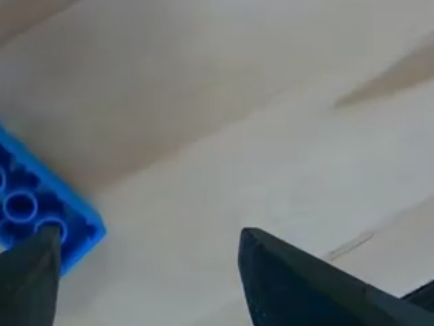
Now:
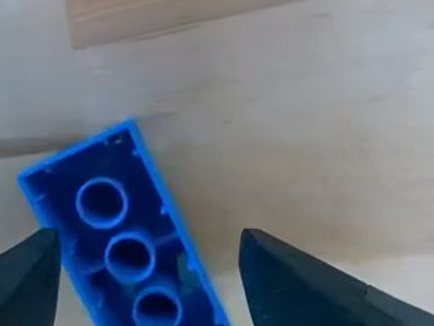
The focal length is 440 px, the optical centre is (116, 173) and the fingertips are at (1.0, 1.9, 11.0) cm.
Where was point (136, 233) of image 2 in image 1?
[18, 190]
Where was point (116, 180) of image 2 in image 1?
out of view
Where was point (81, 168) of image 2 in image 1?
out of view
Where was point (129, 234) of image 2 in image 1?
[13, 193]
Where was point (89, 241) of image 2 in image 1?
out of view
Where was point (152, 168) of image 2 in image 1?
[12, 145]
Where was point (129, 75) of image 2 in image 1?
out of view
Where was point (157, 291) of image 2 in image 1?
[46, 220]
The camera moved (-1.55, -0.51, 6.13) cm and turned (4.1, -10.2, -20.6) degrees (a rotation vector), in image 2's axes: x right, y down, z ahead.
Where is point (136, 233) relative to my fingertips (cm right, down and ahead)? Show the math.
In image 1: (18, 190)
Lens distortion: small
Without the rotation = (18, 190) rotated by (-4.1, 10.2, 20.6) degrees = (91, 199)
Shift in x = 91 - 136 = -45 px
Pixels from centre = 91 - 116 = -25 px
Depth = (focal length * move right - pixels from centre * move ahead) / shift = (440 * (-1.55) - (-25) * 6.13) / (-45) = (-682 - (-153.25)) / (-45) = -528.75 / (-45) = 11.8 cm
Right of the camera = (x - centre x) * depth / focal length = (136 - 116) * 11.8 / 440 = 0.5 cm
Down from the camera = (y - centre y) * depth / focal length = (233 - 173) * 11.8 / 440 = 1.6 cm
From the fingertips = (right, down, depth) - fingertips = (0.5, 1.6, 11.8) - (1.0, 1.9, 11.0) = (-0.5, -0.3, 0.8) cm
If I closed now, would that point be between the fingertips? maybe
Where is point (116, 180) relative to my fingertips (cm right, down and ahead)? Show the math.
In image 1: out of view, so can't triangulate
Depth by eye ≈ 11.2 cm
Right of the camera = (x - centre x) * depth / focal length = (116 - 116) * 11.2 / 440 = 0.0 cm
Down from the camera = (y - centre y) * depth / focal length = (180 - 173) * 11.2 / 440 = 0.2 cm
From the fingertips = (right, down, depth) - fingertips = (0.0, 0.2, 11.2) - (1.0, 1.9, 11.0) = (-1.0, -1.7, 0.2) cm
If I closed now, would that point be between the fingertips? maybe
